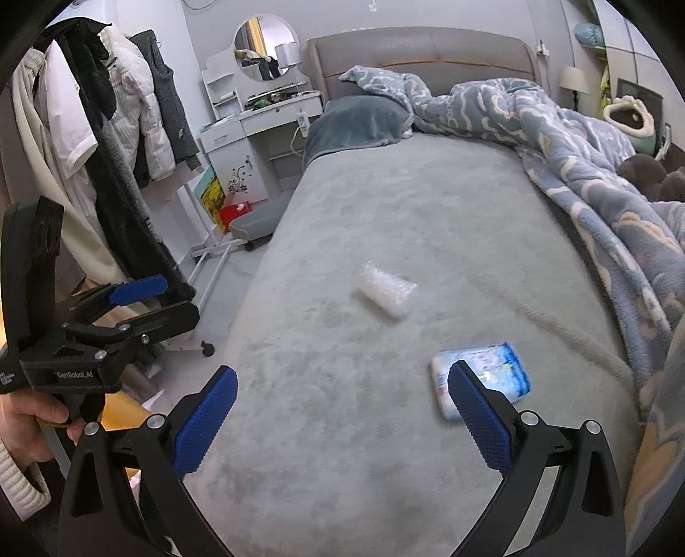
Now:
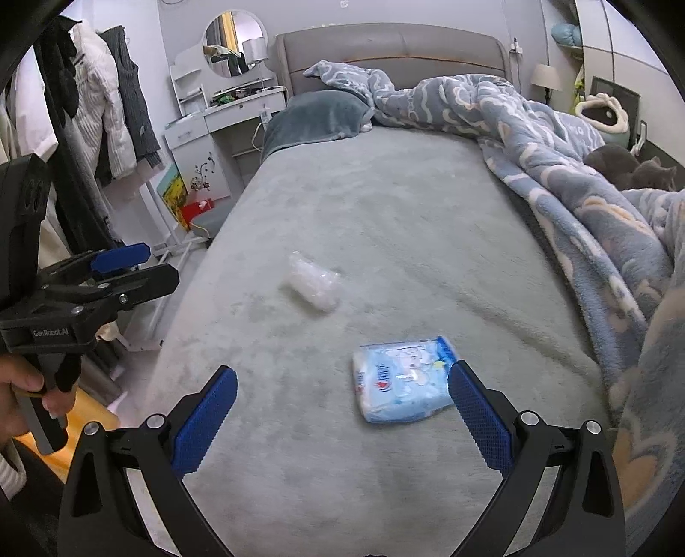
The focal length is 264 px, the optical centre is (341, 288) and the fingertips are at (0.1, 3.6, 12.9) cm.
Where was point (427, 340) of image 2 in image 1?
[495, 345]
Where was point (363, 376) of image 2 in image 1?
[444, 378]
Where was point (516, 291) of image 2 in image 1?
[563, 301]
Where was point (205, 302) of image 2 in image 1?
[273, 306]
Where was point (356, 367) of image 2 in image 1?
[436, 370]
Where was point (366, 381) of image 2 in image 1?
[446, 383]
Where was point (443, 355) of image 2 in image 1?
[509, 358]
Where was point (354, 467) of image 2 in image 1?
[431, 460]
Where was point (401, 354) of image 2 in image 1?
[475, 358]
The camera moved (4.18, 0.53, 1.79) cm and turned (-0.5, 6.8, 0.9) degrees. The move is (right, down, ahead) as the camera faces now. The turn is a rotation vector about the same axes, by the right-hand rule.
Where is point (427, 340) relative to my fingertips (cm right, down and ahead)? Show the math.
Same point in image 1: (495, 345)
Lens distortion: too large to triangulate
Depth by eye: about 18.7 cm
Right of the camera: about 6.4 cm
Down from the camera: about 3.9 cm
Offset = (right, down, depth) - fingertips = (6.4, 3.9, 18.7) - (0.1, 3.6, 12.9) = (6.3, 0.3, 5.8) cm
Between the fingers? no
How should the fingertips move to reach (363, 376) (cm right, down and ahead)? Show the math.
Same point in image 1: (444, 378)
Lens distortion: too large to triangulate
Depth by eye: about 17.2 cm
Right of the camera: about 1.5 cm
Down from the camera: about 6.0 cm
Offset = (right, down, depth) - fingertips = (1.5, 6.0, 17.2) - (0.1, 3.6, 12.9) = (1.4, 2.4, 4.3) cm
Between the fingers? no
